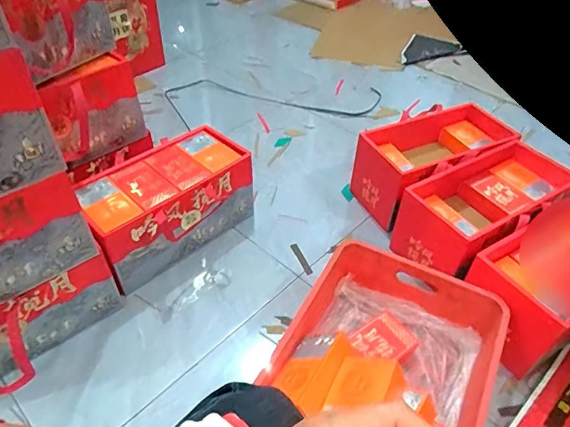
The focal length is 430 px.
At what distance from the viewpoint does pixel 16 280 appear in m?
0.752

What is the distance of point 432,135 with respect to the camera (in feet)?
4.296

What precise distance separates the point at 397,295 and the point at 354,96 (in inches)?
44.14

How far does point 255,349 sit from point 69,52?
2.618 feet

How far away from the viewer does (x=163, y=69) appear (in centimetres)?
205.7

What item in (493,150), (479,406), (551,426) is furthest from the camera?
(493,150)

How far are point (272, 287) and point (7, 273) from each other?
21.28 inches

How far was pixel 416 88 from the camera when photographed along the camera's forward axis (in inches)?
73.05

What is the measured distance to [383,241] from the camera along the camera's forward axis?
1.202m

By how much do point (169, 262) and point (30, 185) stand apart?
1.439ft

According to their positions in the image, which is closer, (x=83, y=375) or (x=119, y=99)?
(x=83, y=375)

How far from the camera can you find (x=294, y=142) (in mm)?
1545

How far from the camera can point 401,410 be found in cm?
22.0

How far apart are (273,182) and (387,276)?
0.539 metres

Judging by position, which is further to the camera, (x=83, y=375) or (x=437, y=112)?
(x=437, y=112)

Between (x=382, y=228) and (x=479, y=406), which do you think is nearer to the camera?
(x=479, y=406)

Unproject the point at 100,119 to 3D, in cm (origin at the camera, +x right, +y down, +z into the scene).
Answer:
(-44.4, -22.8, 104.3)

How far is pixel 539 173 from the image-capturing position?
113.4 cm

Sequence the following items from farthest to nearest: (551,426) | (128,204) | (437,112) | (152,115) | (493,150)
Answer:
(152,115) > (437,112) > (493,150) > (128,204) > (551,426)

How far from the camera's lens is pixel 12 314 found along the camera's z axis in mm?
788

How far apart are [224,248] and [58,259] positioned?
43.5cm

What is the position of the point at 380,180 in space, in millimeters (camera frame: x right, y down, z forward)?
(260, -89, 1177)

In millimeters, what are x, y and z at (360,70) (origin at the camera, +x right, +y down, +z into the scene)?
(337, -641, 1936)
